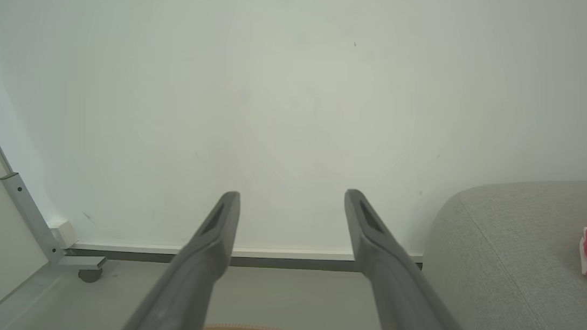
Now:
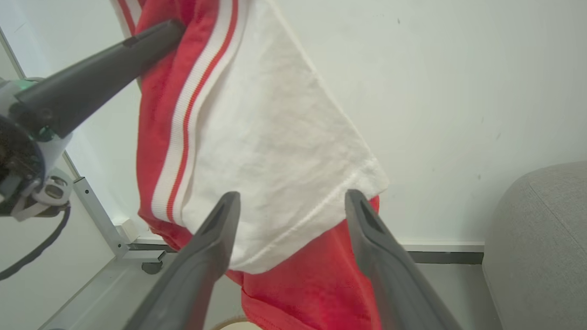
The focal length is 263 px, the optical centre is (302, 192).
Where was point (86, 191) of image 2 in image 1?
[19, 188]
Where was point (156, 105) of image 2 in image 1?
moved
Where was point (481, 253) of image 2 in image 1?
[420, 263]
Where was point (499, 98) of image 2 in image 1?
[440, 124]
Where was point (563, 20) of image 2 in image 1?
[494, 60]
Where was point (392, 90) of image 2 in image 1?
[347, 109]
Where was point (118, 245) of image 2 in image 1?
[53, 249]
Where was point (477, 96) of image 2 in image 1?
[421, 120]
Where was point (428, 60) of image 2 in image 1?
[380, 84]
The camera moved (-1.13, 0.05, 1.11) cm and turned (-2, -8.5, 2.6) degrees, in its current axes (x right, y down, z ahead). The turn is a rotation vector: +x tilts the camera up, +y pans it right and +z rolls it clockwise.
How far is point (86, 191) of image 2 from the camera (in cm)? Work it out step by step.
Same point in image 1: (19, 188)
Lens distortion: too large to triangulate
Depth by eye ≈ 78.4 cm
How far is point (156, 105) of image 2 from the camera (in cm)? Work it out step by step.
Same point in image 1: it moved, so can't triangulate
Depth by eye ≈ 15.7 cm
